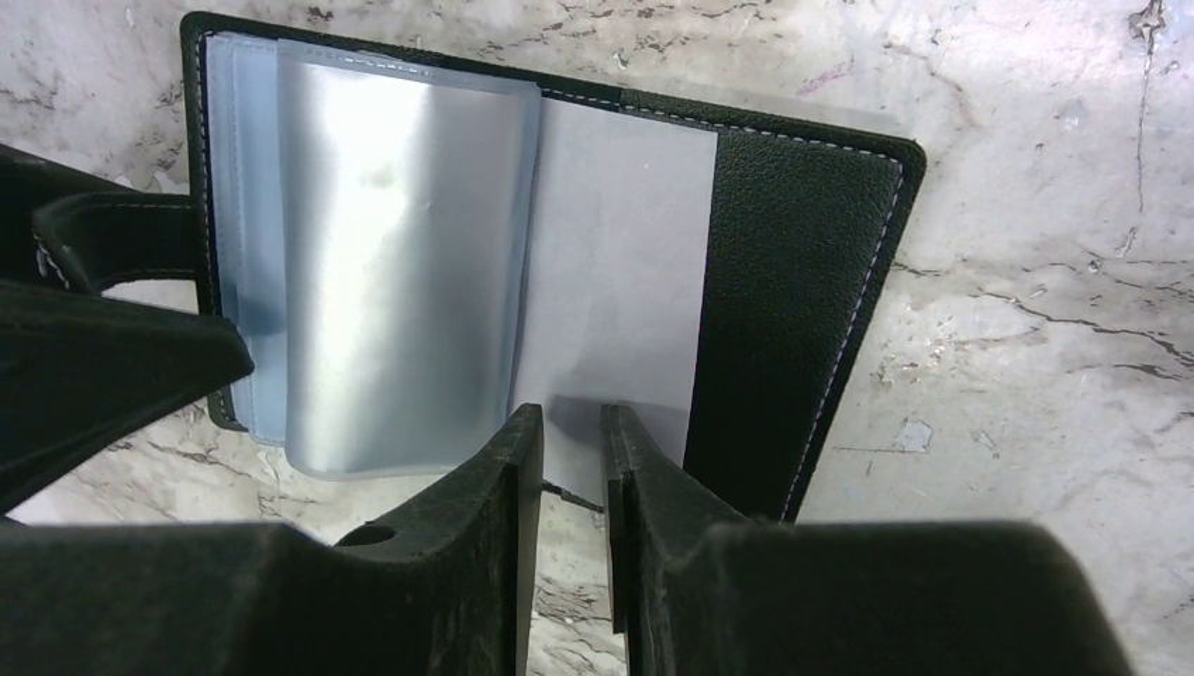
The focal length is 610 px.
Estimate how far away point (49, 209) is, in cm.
12.2
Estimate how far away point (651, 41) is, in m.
0.124
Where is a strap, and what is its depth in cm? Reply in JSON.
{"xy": [113, 238], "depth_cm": 13.2}
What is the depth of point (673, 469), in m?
0.100
